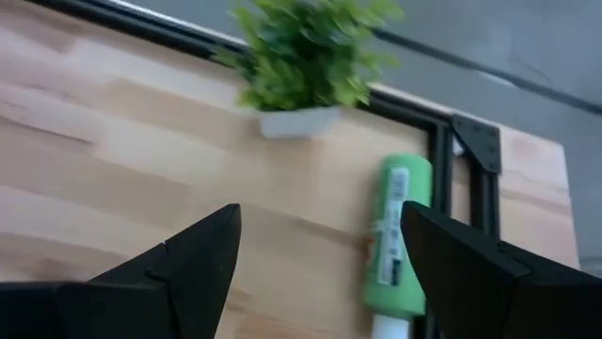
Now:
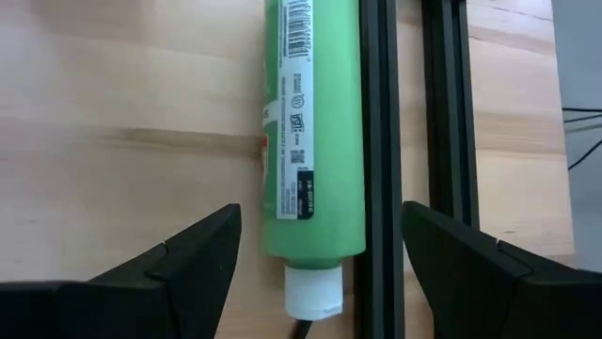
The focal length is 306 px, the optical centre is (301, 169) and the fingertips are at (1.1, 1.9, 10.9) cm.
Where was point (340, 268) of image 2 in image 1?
[407, 323]
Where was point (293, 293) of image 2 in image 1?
[377, 329]
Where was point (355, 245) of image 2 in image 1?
[418, 307]
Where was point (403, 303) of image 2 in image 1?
out of view
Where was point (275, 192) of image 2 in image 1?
[377, 268]
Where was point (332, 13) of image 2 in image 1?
[418, 180]
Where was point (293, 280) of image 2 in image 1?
[379, 321]
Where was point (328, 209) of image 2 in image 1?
[407, 282]
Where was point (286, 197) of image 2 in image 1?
[384, 272]
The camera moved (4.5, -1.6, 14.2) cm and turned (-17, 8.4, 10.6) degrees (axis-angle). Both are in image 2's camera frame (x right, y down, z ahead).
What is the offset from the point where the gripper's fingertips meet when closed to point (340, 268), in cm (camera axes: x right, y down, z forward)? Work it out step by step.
In image 1: (407, 323)
Lens distortion: small
Corrected for the turn = (407, 323) rotated by (17, -8.4, -10.6) degrees = (367, 203)
Parallax in y = 203 - 268 = -65 px
Pixels from centre = 203 - 169 = 34 px
Depth = (focal length * move down - pixels from centre * move ahead) / parallax = (306 * (-1.6) - 34 * 14.2) / (-65) = (-489.6 - 482.8) / (-65) = -972.4 / (-65) = 15.0 cm
Right of the camera = (x - centre x) * depth / focal length = (340 - 301) * 15.0 / 306 = 1.9 cm
Down from the camera = (y - centre y) * depth / focal length = (268 - 169) * 15.0 / 306 = 4.9 cm
Offset = (right, down, depth) - fingertips = (1.9, 4.9, 15.0) - (1.1, 1.9, 10.9) = (0.8, 3.0, 4.1) cm
Is that point where the fingertips would close? no
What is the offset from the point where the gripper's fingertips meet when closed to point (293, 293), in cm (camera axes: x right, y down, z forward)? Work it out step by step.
In image 1: (377, 329)
Lens distortion: small
Corrected for the turn = (377, 329) rotated by (17, -8.4, -10.6) degrees = (343, 214)
Parallax in y = 214 - 293 = -79 px
Pixels from centre = 214 - 169 = 45 px
Depth = (focal length * move down - pixels from centre * move ahead) / parallax = (306 * (-1.6) - 45 * 14.2) / (-79) = (-489.6 - 639) / (-79) = -1128.6 / (-79) = 14.3 cm
Right of the camera = (x - centre x) * depth / focal length = (293 - 301) * 14.3 / 306 = -0.4 cm
Down from the camera = (y - centre y) * depth / focal length = (293 - 169) * 14.3 / 306 = 5.8 cm
Offset = (right, down, depth) - fingertips = (-0.4, 5.8, 14.3) - (1.1, 1.9, 10.9) = (-1.5, 3.9, 3.4) cm
Is that point where the fingertips would close? no
